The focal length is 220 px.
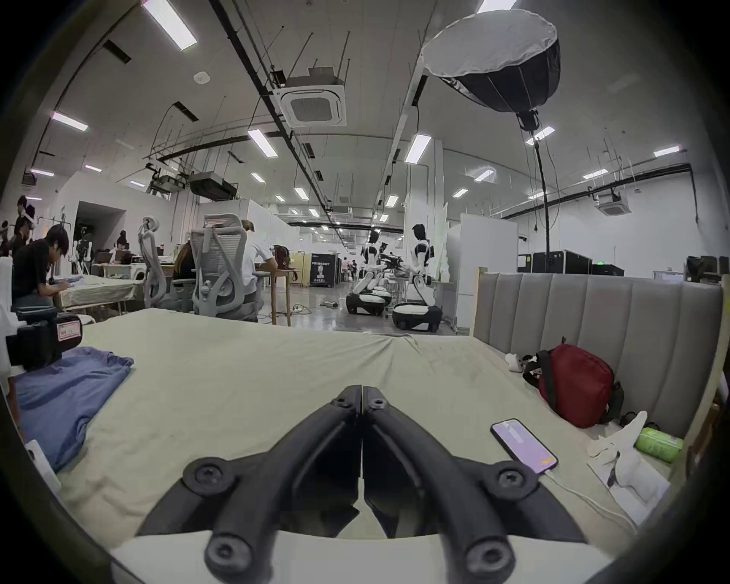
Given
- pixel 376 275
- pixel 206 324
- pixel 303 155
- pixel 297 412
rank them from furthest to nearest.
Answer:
pixel 303 155 > pixel 376 275 > pixel 206 324 > pixel 297 412

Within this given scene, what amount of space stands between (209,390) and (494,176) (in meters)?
8.553

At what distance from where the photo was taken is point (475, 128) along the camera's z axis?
4180mm

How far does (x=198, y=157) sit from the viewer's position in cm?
491.6

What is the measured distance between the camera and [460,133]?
4579 millimetres

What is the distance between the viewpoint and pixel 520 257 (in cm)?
390.2

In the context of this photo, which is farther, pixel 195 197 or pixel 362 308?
pixel 195 197

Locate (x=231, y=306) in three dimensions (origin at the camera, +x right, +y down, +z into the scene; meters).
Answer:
(-0.923, 0.096, 1.311)

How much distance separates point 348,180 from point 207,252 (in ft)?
24.448

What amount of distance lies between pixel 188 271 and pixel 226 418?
66.87 inches

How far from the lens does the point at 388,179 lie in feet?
21.522

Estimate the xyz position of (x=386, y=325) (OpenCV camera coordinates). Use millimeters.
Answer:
(316, 497, 3227)

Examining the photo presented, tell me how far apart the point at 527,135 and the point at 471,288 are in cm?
522.4

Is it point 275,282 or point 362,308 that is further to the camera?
point 362,308

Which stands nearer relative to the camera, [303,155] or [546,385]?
[546,385]

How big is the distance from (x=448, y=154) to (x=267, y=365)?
24.557 ft

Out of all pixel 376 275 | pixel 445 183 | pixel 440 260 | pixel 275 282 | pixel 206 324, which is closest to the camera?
pixel 206 324

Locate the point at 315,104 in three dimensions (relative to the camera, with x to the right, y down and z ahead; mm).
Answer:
(-740, -2771, 2353)

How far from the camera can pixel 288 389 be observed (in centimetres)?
47.1

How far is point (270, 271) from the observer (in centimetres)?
173.5

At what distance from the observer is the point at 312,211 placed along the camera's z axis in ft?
25.480

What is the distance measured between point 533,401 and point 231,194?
8.134m

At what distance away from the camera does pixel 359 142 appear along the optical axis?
18.379 ft
